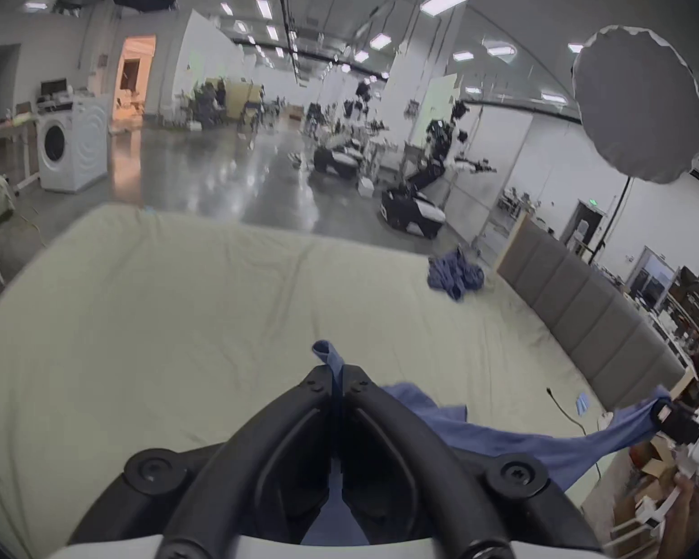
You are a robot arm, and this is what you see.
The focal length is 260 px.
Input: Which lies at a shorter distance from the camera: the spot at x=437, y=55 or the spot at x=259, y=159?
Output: The spot at x=259, y=159
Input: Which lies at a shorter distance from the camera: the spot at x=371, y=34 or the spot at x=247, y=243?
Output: The spot at x=247, y=243
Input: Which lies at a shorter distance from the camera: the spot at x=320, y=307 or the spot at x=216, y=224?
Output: The spot at x=320, y=307
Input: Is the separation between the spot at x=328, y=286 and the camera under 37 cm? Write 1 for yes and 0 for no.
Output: 0
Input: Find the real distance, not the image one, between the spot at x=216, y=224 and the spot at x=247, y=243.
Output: ~17.2 cm
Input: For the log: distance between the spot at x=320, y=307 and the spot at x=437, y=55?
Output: ~675.2 cm
